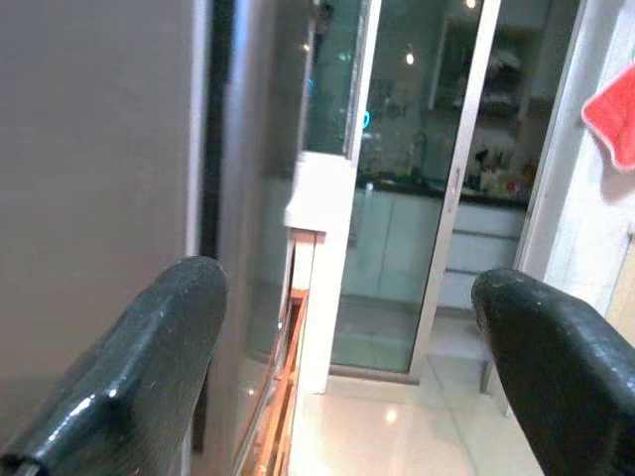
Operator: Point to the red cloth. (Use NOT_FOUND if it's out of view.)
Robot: (611, 114)
